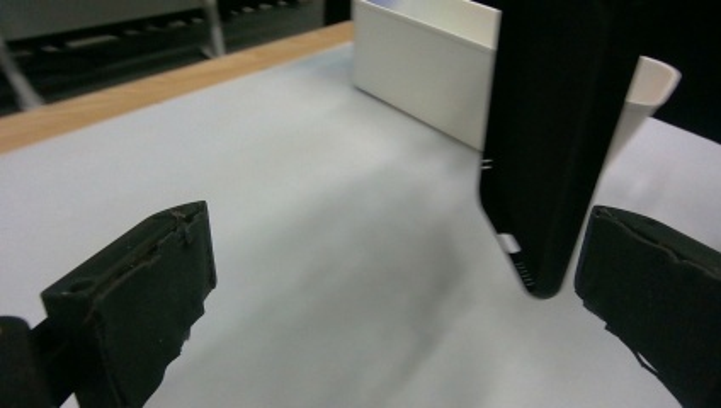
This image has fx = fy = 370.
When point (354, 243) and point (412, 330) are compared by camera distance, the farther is point (354, 243).
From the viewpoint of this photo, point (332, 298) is 22.6cm away.
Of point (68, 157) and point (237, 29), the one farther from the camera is point (237, 29).
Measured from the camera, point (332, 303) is 22.3cm away.
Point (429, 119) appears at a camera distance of 36.2cm.
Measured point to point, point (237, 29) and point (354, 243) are 222.1cm apart.
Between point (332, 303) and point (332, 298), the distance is 0.4cm.
